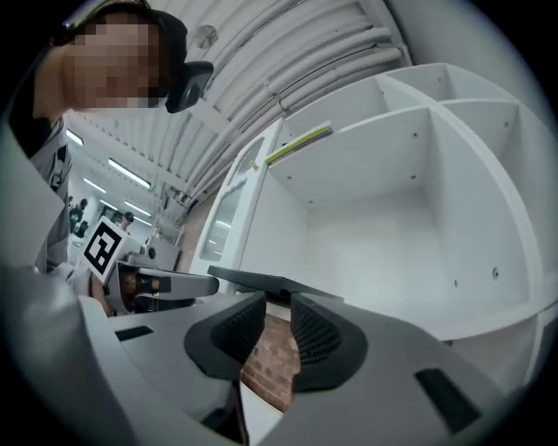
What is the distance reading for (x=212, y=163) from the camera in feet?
5.27

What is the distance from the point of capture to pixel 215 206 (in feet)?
1.53

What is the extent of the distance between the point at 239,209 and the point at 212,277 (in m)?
0.18

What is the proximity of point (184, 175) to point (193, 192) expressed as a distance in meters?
0.64

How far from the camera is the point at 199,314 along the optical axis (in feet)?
0.18

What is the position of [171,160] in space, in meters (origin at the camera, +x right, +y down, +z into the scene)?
(-2.125, -1.262, 2.009)

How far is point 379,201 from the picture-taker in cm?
33.7

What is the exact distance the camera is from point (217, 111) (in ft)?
3.99

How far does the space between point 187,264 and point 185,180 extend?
2060 millimetres

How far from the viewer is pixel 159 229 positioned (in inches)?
94.40

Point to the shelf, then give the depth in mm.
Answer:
[393, 219], 295 mm

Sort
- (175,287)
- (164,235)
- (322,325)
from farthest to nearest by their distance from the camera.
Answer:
(164,235) → (175,287) → (322,325)

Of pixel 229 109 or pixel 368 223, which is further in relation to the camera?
pixel 229 109

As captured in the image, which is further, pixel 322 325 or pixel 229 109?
pixel 229 109

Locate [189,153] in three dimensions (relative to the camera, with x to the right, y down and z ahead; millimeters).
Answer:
(-1557, -1234, 1863)

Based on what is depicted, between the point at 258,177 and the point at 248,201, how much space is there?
7.3cm

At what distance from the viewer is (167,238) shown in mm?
2653

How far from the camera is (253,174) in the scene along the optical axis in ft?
1.12
